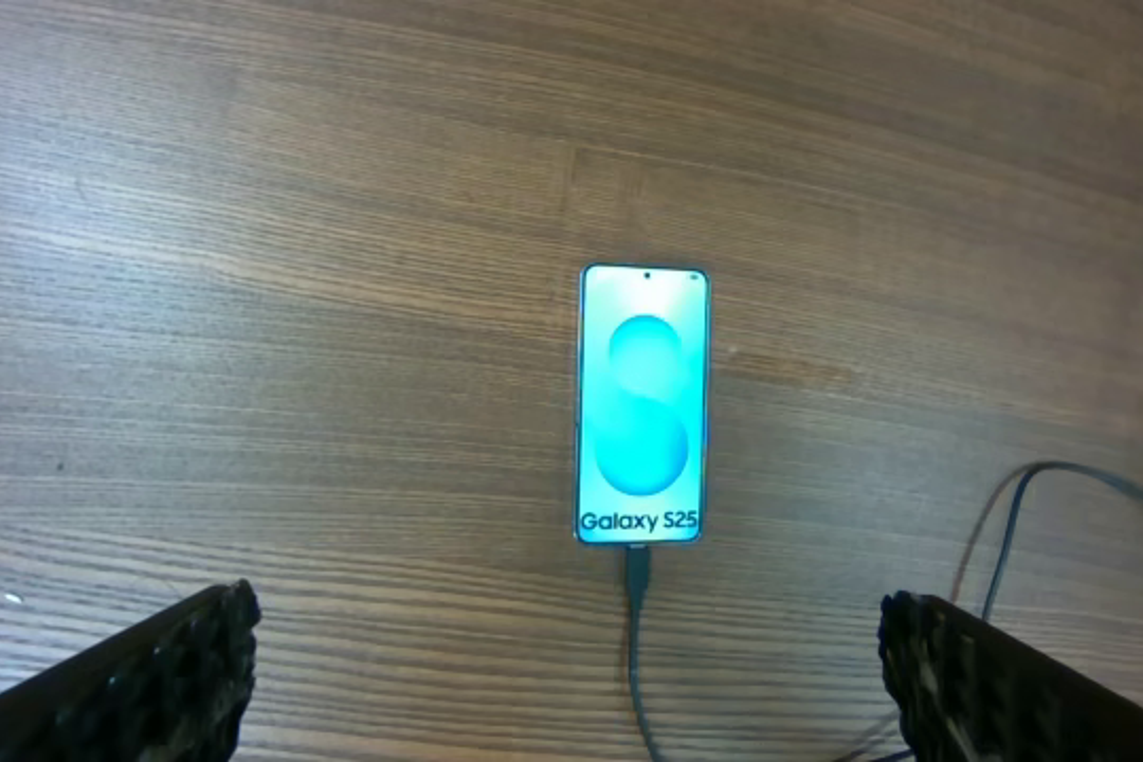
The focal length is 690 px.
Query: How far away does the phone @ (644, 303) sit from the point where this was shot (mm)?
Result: 356 mm
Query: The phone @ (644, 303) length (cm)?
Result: 14.3 cm
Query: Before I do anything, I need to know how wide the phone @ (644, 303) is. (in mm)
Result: 69 mm
